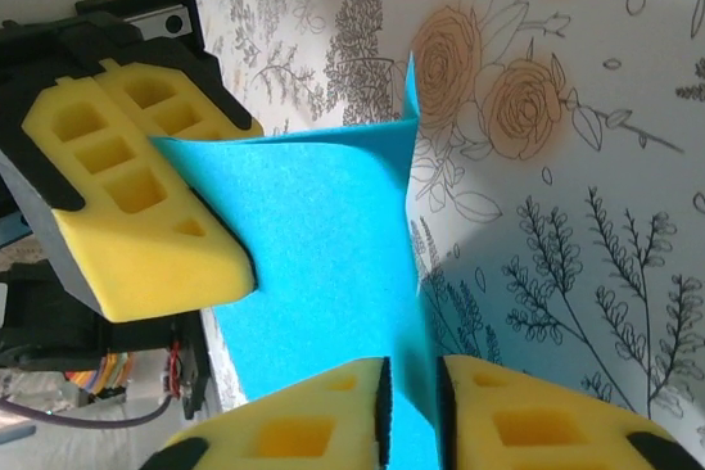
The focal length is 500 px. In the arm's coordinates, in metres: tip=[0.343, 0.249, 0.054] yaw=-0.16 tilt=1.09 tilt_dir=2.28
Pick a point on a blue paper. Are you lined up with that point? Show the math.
Blue paper: pixel (311, 200)
Spot straight below the gripper: (564, 355)
Gap right in the picture: about -0.005 m
Gap up in the picture: about 0.034 m
Picture right, in the arm's axes = (cos(yaw), sin(yaw)) = (cos(-0.16), sin(-0.16)) = (0.987, -0.159)
Picture up, in the arm's axes = (-sin(yaw), cos(yaw)) = (0.159, 0.987)
Move = gap right * picture right + gap up * picture up = -0.005 * (0.987, -0.159) + 0.034 * (0.159, 0.987) = (0.000, 0.034) m
Goal = tip + move = (0.343, 0.249) + (0.000, 0.034) = (0.343, 0.283) m
Distance to move = sqrt(0.000^2 + 0.034^2) = 0.034 m
Lined up (within 0.02 m)? 0.034 >= 0.02, so no
